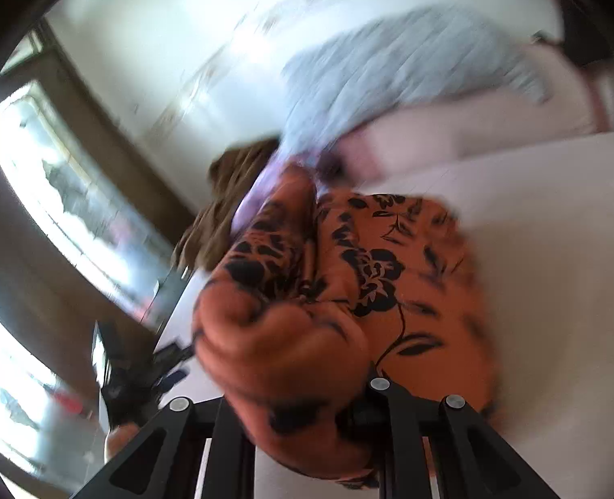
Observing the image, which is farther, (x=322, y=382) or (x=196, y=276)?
(x=196, y=276)

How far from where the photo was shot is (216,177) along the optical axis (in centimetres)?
97.5

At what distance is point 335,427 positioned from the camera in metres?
0.06

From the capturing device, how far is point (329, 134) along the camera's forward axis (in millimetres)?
520

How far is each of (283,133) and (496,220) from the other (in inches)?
19.19

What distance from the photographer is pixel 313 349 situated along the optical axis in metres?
0.07

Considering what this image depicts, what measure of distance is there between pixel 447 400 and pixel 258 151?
89.1 cm

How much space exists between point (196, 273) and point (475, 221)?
738 mm

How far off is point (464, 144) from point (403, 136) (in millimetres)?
146

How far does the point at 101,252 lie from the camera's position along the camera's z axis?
0.73 meters

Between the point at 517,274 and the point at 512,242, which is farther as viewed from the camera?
the point at 512,242

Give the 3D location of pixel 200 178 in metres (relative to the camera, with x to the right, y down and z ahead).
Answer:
(-0.530, -0.363, 1.124)

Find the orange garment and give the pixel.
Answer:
(349, 277)

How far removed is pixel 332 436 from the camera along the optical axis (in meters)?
0.06

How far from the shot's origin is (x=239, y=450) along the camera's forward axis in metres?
0.05

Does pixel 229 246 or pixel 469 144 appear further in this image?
pixel 229 246

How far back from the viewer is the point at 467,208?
1.079ft

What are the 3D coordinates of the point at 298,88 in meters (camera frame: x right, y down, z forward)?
(-0.022, -0.401, 0.524)
